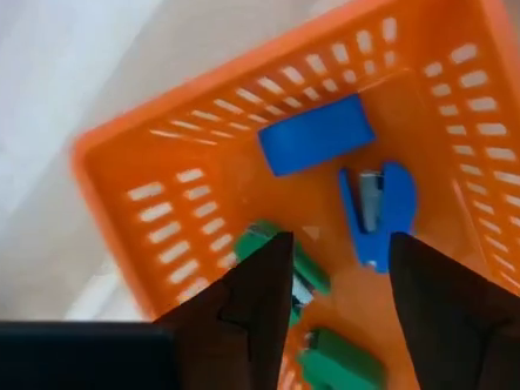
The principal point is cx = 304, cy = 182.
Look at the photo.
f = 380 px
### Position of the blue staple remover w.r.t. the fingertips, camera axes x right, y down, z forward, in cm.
(1.5, -1.1, 2.3)

